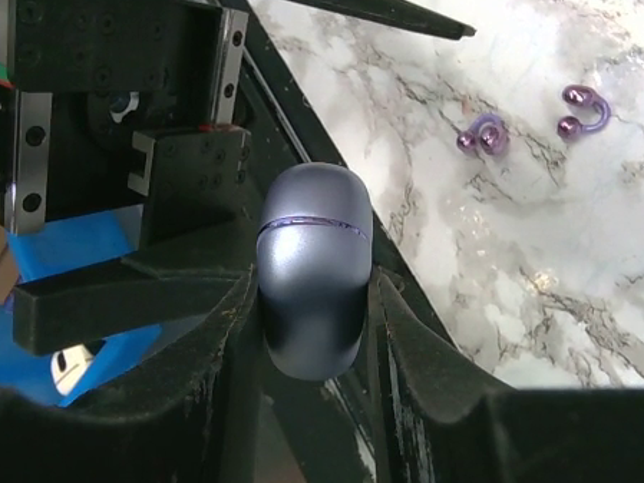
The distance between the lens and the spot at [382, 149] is 38.1cm.
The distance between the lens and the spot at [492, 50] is 33.4cm.
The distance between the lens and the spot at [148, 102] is 19.6cm.
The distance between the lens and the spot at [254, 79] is 45.6cm.
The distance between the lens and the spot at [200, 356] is 9.1cm.
